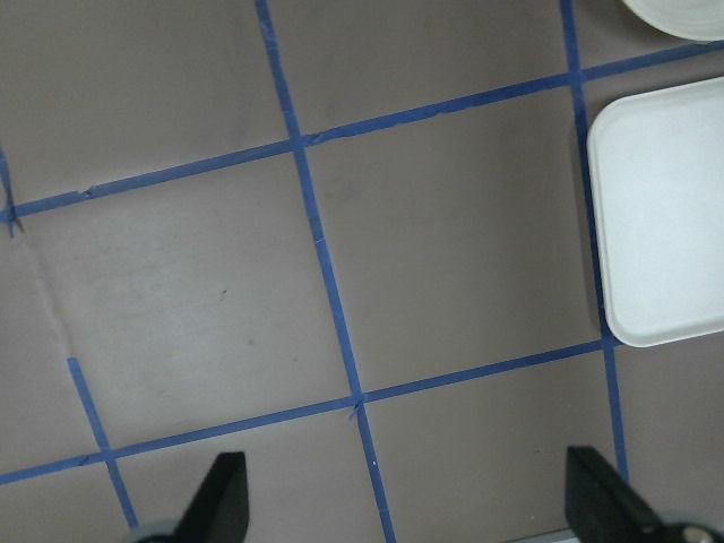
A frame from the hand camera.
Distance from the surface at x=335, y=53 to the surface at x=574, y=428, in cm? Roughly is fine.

approx. 41 centimetres

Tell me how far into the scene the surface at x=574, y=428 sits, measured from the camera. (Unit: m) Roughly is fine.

approx. 0.51 metres

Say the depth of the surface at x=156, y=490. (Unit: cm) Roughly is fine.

approx. 51 centimetres

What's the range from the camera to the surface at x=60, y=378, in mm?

approx. 483 millimetres

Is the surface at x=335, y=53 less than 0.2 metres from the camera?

no

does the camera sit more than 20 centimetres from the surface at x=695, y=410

yes

